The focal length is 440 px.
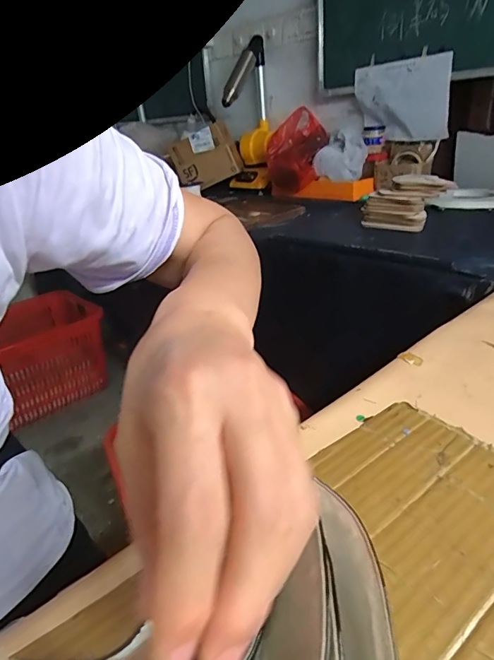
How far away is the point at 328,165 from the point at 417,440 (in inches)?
49.42

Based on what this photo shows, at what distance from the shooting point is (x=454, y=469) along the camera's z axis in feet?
0.990

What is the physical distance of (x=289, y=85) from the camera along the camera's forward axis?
1.546 m

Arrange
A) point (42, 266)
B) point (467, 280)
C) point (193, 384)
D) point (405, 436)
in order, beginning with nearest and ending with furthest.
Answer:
point (193, 384)
point (42, 266)
point (405, 436)
point (467, 280)

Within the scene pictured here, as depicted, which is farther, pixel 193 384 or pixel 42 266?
pixel 42 266

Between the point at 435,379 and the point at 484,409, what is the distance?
1.98 inches

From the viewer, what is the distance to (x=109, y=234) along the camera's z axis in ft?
0.905

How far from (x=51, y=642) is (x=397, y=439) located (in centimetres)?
24.9

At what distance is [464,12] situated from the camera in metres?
1.073

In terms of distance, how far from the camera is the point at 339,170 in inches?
54.90

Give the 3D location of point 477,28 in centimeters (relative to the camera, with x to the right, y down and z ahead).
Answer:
(54.9, -71.7, 105.6)

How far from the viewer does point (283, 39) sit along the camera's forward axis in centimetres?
151.7

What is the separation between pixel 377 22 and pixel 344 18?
0.415 feet

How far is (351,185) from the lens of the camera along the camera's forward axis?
1.361 m

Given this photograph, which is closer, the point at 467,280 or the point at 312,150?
the point at 467,280

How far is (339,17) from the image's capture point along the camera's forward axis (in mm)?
1316

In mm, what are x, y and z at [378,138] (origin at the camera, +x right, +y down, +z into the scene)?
(401, -584, 1352)

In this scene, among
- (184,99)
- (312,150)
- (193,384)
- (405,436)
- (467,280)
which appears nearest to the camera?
(193,384)

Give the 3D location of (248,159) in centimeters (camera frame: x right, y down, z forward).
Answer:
(0.4, -64.1, 166.7)

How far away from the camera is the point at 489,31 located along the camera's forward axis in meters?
1.048

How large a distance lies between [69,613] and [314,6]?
1.659 meters

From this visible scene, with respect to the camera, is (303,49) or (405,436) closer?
(405,436)

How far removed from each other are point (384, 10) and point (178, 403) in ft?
4.711
